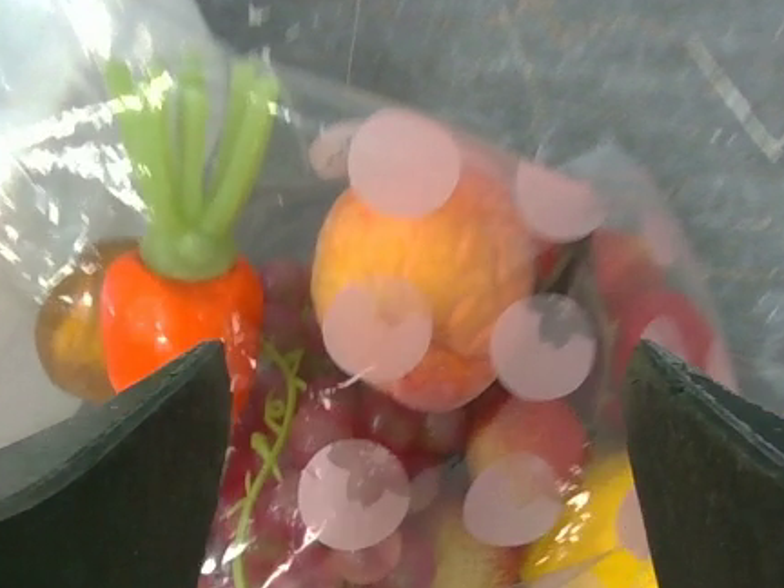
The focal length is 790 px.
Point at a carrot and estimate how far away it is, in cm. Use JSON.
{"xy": [184, 300], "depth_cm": 19.4}
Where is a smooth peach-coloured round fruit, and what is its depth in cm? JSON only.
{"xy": [450, 254], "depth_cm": 18.5}
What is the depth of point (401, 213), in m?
0.182
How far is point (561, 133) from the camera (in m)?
0.353
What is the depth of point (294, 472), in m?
0.185
